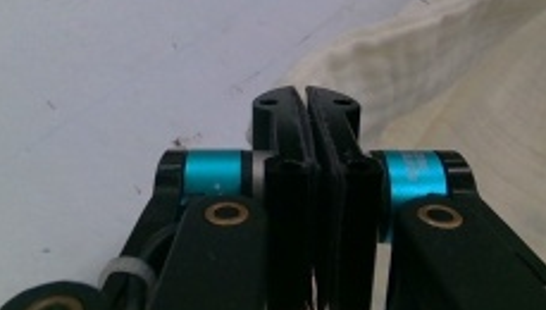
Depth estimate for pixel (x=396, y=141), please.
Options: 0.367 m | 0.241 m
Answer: 0.241 m
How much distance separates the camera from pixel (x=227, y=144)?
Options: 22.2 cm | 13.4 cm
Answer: 22.2 cm
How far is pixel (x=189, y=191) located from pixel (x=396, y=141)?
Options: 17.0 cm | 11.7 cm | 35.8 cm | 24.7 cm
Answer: 17.0 cm
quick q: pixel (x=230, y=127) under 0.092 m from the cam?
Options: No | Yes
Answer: No
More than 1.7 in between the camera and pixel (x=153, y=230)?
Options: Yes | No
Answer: Yes
